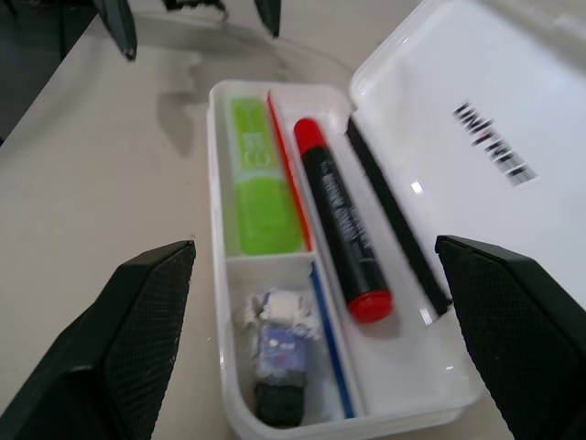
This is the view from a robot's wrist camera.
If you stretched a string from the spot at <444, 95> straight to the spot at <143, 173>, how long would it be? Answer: Looks like 170 mm.
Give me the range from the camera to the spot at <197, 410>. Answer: Roughly 120 mm from the viewpoint.
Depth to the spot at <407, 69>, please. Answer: That's 220 mm.
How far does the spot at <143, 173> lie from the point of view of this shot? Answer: Estimated at 199 mm.
